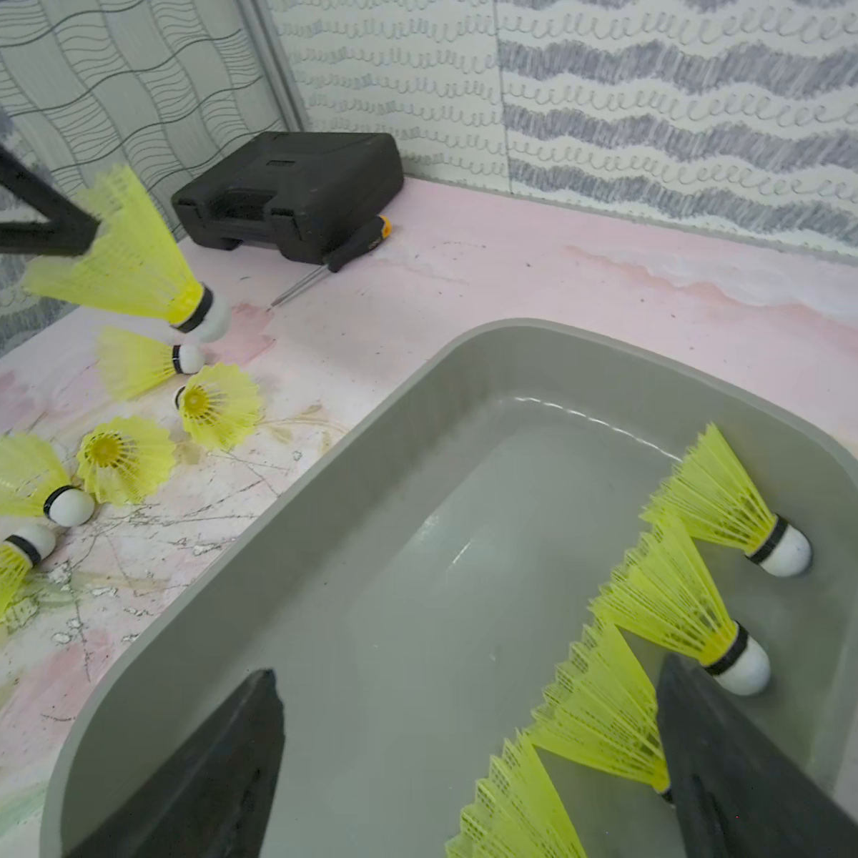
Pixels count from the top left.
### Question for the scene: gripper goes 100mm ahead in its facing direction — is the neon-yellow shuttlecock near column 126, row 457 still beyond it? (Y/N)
Y

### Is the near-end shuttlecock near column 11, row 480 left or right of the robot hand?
left

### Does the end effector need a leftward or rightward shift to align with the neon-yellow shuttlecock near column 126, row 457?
left

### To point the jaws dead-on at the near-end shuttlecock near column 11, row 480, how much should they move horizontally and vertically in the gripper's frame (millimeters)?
338mm left; 108mm down

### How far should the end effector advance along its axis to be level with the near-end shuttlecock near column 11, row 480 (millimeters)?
about 232mm

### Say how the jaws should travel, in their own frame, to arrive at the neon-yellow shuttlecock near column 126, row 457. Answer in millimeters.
272mm left; 107mm down; 263mm forward

